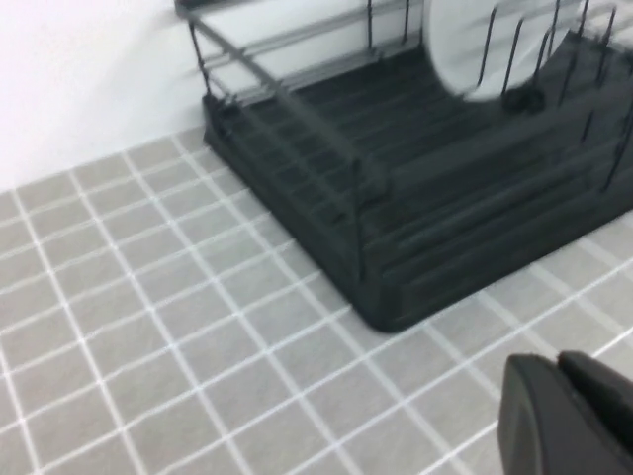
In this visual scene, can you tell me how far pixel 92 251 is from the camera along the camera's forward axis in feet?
1.580

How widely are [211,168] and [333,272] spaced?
18.8 centimetres

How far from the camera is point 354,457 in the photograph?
1.104 ft

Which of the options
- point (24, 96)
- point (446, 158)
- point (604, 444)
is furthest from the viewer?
point (24, 96)

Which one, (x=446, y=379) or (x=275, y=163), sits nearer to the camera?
(x=446, y=379)

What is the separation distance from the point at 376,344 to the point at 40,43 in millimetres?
363

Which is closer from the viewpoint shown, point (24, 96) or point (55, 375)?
point (55, 375)

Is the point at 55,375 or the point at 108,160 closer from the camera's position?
the point at 55,375

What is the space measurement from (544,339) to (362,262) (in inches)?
5.01

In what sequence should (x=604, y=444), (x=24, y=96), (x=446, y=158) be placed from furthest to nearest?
(x=24, y=96)
(x=446, y=158)
(x=604, y=444)

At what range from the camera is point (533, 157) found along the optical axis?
514mm

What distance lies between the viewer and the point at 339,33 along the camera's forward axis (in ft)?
2.063

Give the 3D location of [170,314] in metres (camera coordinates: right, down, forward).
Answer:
(-0.101, 0.049, 0.427)

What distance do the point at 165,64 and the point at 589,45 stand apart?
0.450 m

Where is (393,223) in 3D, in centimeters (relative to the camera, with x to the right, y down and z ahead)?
(6.3, -1.8, 46.6)

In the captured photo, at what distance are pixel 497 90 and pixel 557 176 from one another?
0.145 m

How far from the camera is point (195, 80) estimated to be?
0.580 meters

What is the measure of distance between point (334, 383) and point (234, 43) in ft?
1.177

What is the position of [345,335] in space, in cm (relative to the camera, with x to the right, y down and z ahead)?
(2.2, 6.1, 40.1)

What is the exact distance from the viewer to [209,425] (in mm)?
361

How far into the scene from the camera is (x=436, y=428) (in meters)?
0.345

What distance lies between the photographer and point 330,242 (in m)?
0.438

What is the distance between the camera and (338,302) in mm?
422
